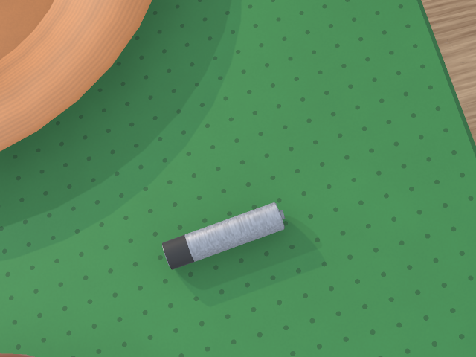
Along the camera's viewing axis, the battery at column 223, row 236 is 0.369 m out.
Going straight from the spot at column 29, row 47 to the battery at column 223, row 236 covers 0.119 m.
The spot at column 72, row 79 and the spot at column 93, row 131 sit about 0.022 m from each other.
Measured from the camera, the spot at column 29, row 47 is 0.418 m away.
The camera depth at the spot at column 75, row 151 is 0.403 m.
The spot at column 154, row 137 is at a depth of 0.400 m.
From where the picture was taken, the spot at column 47, row 41 is about 0.415 m away.
